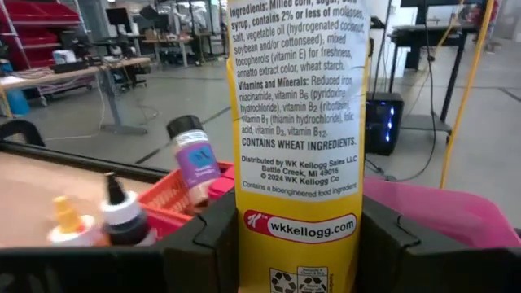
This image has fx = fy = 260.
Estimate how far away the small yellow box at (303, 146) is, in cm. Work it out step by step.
Real size ≈ 3.6 cm
Edges: (234, 146), (363, 146)
Apparent size = 363 − 234 = 129 px
Depth = focal length × real size ÷ apparent size = 260 × 3.6 ÷ 129 = 7.3 cm
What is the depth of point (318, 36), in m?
0.063
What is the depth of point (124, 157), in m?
2.382
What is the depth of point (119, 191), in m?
0.211
